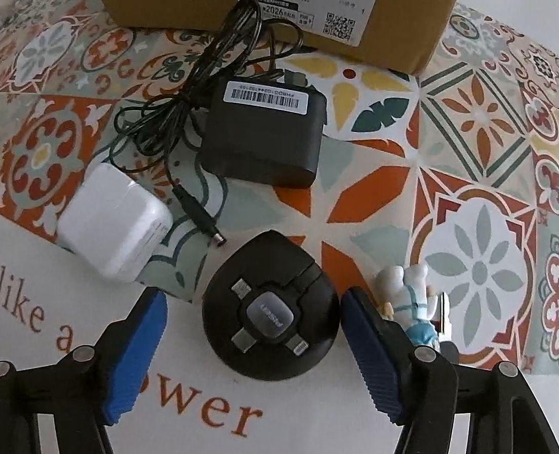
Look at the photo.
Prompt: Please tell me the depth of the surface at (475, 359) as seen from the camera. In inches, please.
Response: 5.0

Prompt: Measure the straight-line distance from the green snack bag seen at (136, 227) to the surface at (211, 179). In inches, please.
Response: green snack bag not found

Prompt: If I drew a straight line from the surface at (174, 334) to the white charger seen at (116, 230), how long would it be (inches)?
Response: 2.2

